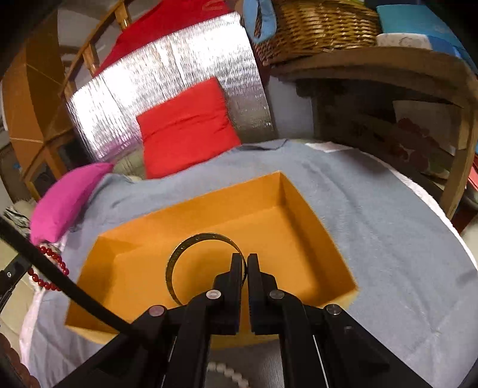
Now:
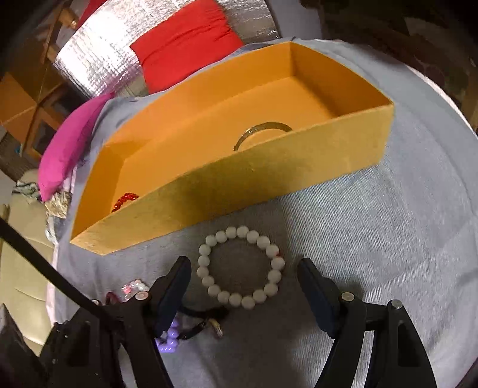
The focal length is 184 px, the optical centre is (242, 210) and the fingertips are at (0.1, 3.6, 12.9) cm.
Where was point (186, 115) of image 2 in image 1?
[178, 232]
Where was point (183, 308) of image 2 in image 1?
out of view
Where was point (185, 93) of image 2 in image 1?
[181, 215]
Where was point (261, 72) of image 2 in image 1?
[251, 202]
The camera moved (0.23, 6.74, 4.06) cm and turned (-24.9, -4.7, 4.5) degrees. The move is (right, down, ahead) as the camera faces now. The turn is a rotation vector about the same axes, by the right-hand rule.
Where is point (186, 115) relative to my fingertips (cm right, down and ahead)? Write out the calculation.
Match in image 1: (178, 232)
Lens distortion: too large to triangulate
Estimated depth ≈ 25.6 cm
Right of the camera ≈ -8.9 cm
Down from the camera ≈ -15.2 cm
From the fingertips = (right, down, depth) − fingertips = (-8.9, -15.2, 25.6) − (0.1, 3.6, 12.9) = (-9.0, -18.8, 12.7) cm
If I closed now, would that point be between the fingertips? no
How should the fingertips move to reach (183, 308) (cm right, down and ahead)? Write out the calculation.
Match in image 1: out of view, so can't triangulate
Estimated depth ≈ 12.2 cm
Right of the camera ≈ -4.5 cm
Down from the camera ≈ 7.6 cm
From the fingertips = (right, down, depth) − fingertips = (-4.5, 7.6, 12.2) − (0.1, 3.6, 12.9) = (-4.6, 4.0, -0.7) cm
If I closed now, would that point be between the fingertips? no
